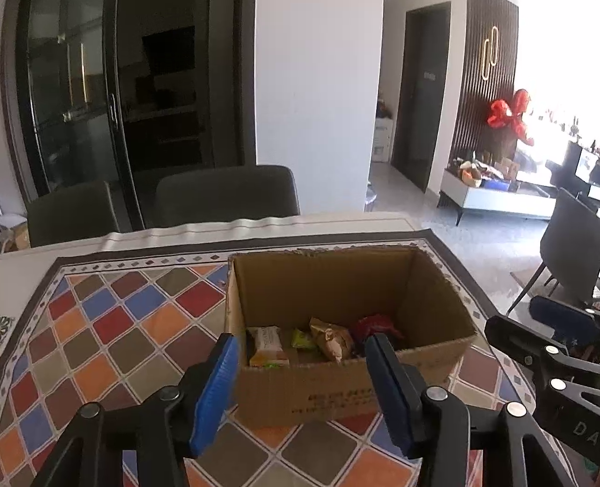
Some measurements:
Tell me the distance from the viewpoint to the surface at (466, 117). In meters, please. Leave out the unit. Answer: 2.05
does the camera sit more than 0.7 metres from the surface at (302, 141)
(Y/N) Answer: Y
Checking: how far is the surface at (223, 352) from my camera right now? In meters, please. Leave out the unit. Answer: 0.10
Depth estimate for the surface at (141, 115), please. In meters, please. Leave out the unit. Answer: 2.74
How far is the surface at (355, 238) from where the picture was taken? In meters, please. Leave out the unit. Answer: 0.63
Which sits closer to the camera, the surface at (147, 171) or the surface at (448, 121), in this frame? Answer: surface at (448, 121)
